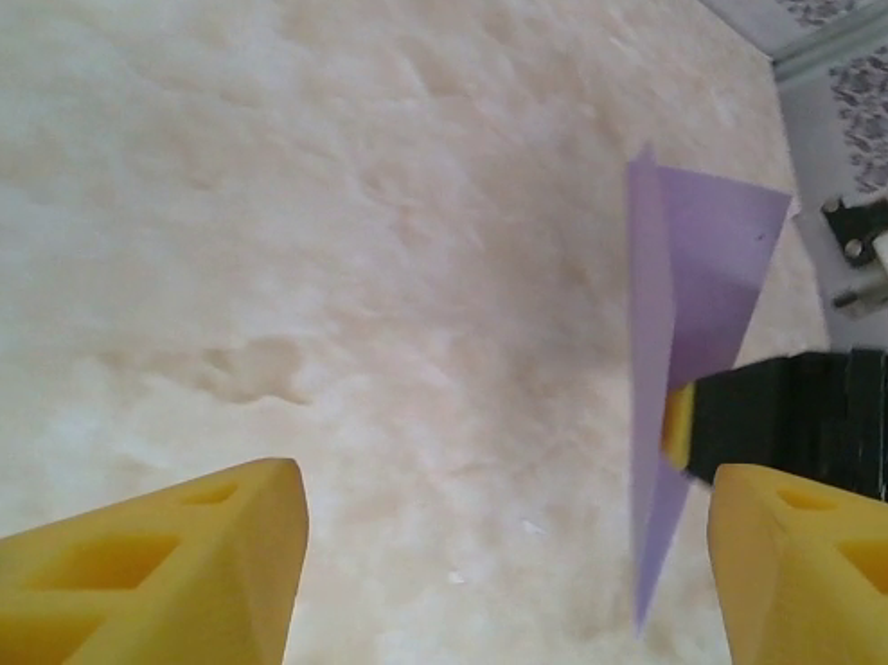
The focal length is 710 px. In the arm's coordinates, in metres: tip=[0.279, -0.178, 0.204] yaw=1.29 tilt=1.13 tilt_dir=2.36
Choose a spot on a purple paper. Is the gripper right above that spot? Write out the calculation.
Purple paper: at (703, 232)
Where the gripper would land: (62, 543)
Offset right in the picture ≈ 0.179 m
Offset up in the picture ≈ 0.126 m
Picture right, in the arm's axes = (cos(yaw), sin(yaw)) = (cos(1.29), sin(1.29)) = (0.277, 0.961)
Picture up, in the arm's axes = (-sin(yaw), cos(yaw)) = (-0.961, 0.277)
Move = offset right × picture right + offset up × picture up = 0.179 × (0.277, 0.961) + 0.126 × (-0.961, 0.277) = (-0.072, 0.207) m
Target = tip + move = (0.279, -0.178) + (-0.072, 0.207) = (0.207, 0.029) m
Distance to move = √((-0.072)² + 0.207²) = 0.219 m
Lined up (within 0.02 m)? 0.219 ≥ 0.02, so no
